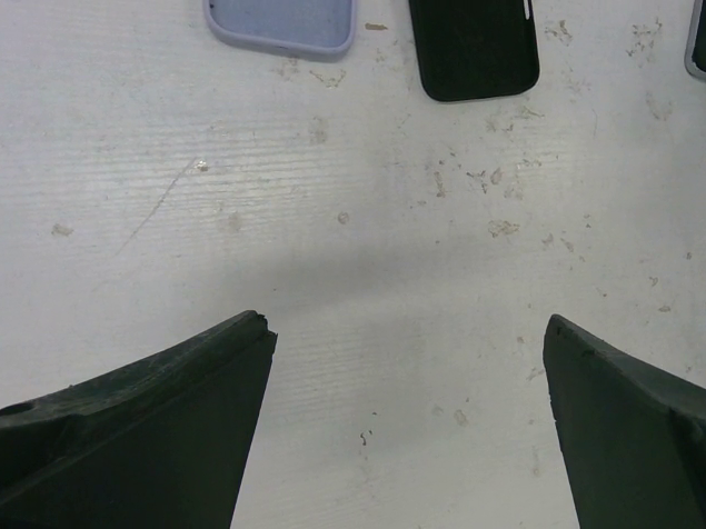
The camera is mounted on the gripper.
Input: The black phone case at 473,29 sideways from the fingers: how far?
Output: For the black phone case at 473,29: 34 millimetres right.
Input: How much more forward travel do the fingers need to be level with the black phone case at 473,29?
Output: 211 millimetres or so.
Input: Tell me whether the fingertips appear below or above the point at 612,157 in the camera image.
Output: In the camera image, the fingertips are below the point at 612,157.
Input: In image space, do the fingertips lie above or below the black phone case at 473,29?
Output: In the image, the fingertips are below the black phone case at 473,29.
